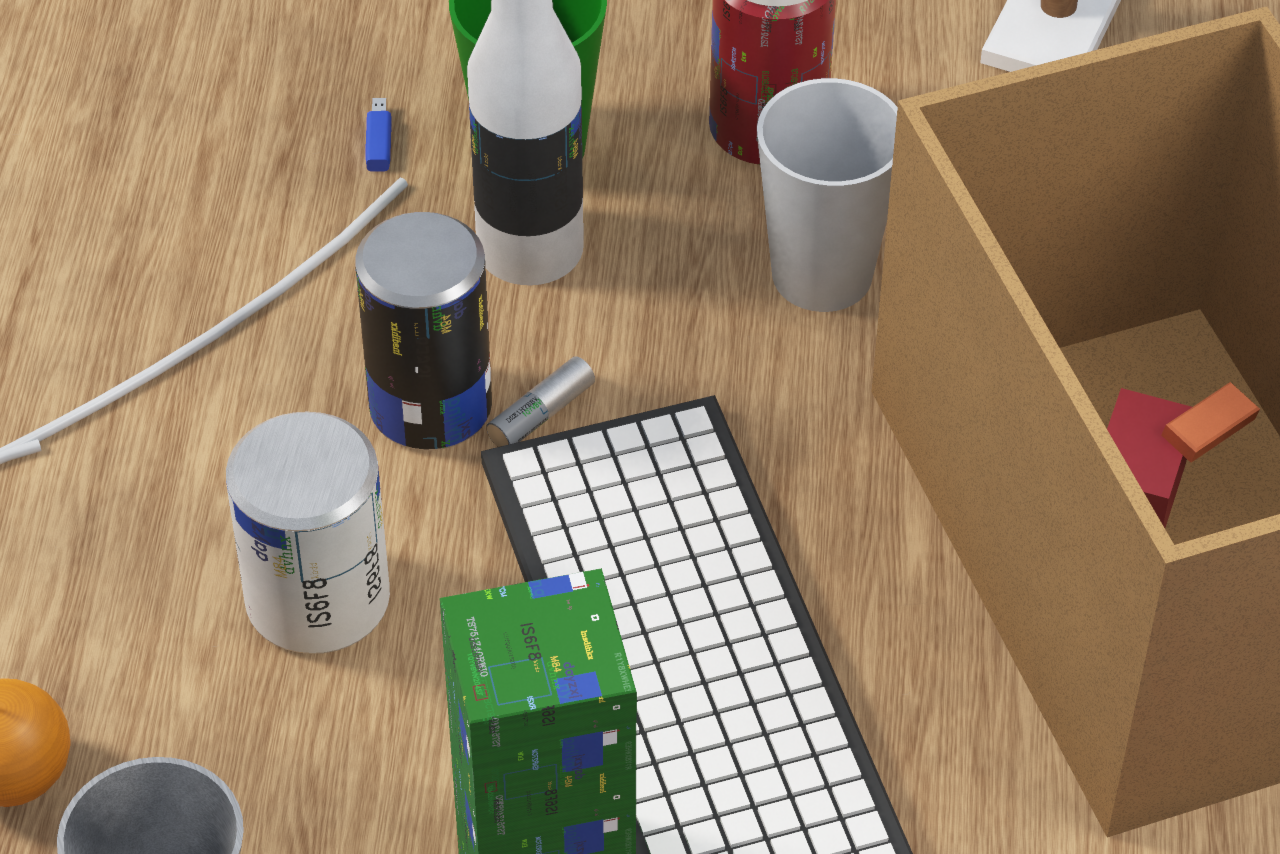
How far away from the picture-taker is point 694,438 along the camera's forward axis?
1695 mm

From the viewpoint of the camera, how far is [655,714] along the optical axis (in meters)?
1.58

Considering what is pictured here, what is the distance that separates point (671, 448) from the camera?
1691 millimetres

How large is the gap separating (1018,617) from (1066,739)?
6.6cm

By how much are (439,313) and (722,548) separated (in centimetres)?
18.9

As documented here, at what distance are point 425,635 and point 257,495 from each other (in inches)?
5.26

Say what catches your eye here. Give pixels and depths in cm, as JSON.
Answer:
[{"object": "cup", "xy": [820, 215], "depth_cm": 170.3}, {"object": "can", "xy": [309, 531], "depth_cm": 154.4}]

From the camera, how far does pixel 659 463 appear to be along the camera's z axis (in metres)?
1.68

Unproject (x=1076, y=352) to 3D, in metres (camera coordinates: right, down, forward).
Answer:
(0.238, -0.041, 1.753)

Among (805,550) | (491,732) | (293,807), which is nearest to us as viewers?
(491,732)

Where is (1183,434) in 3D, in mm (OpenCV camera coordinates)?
(278, 4, 1644)

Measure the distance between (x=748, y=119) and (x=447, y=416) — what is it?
0.869 feet

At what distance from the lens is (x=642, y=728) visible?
62.26 inches

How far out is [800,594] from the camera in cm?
163.6

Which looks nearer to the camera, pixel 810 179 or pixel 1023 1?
pixel 810 179

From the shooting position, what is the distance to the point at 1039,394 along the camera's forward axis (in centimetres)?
148.6

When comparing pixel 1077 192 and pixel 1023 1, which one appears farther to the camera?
pixel 1023 1

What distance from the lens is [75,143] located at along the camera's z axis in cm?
185.5
